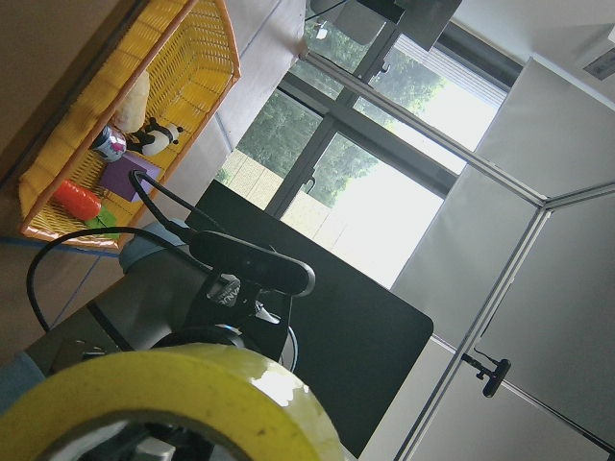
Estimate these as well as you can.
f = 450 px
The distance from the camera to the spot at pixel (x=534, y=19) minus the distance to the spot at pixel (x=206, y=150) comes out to 1252 mm.
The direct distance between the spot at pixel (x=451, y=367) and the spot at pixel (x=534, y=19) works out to 2054 mm.
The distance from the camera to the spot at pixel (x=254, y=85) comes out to 1199 mm.
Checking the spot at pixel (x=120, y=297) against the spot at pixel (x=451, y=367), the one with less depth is the spot at pixel (x=120, y=297).
